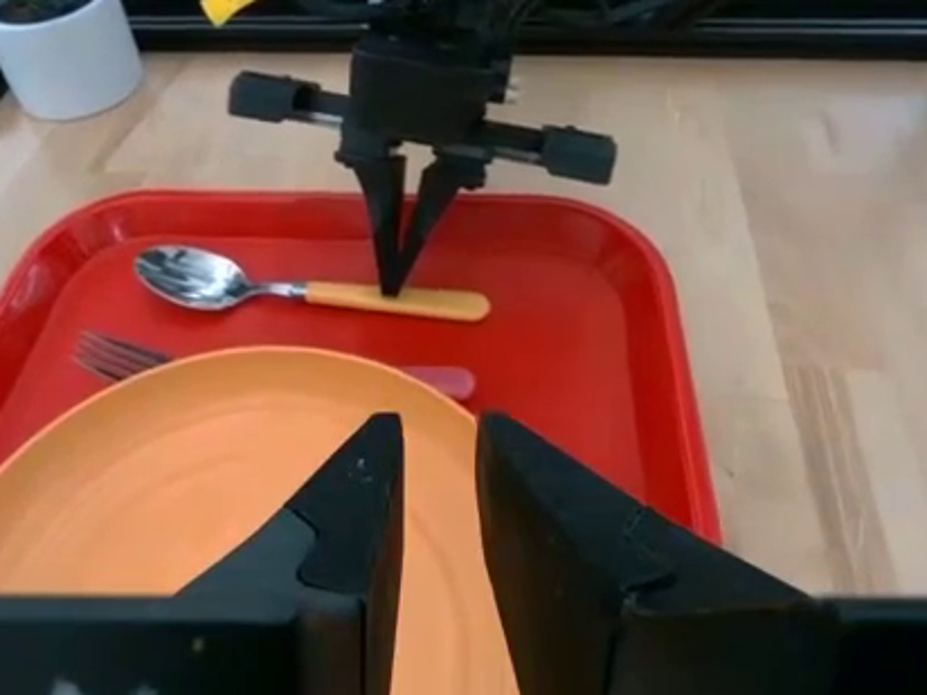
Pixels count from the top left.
Check whether the spoon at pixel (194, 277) sits less than 48 cm away from the jaw tips. True or false?
True

which direction should the robot hand go, and how much, to face the plate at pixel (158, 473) straight on
Go 10.6 cm to the left and 11.7 cm down.

Tell me how much farther the gripper must advance to line up with the plate.
18.5 cm in the pointing direction.

What is the depth gap between the gripper fingertips and the handle at pixel (435, 304), along the approach direction only?
I'd say 26.9 cm.

Should the hand be moved left or right to match up with the tray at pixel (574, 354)?
Looks like right.

If the gripper were to line up with the fork, would it shift left or right?
From what I can see, left.

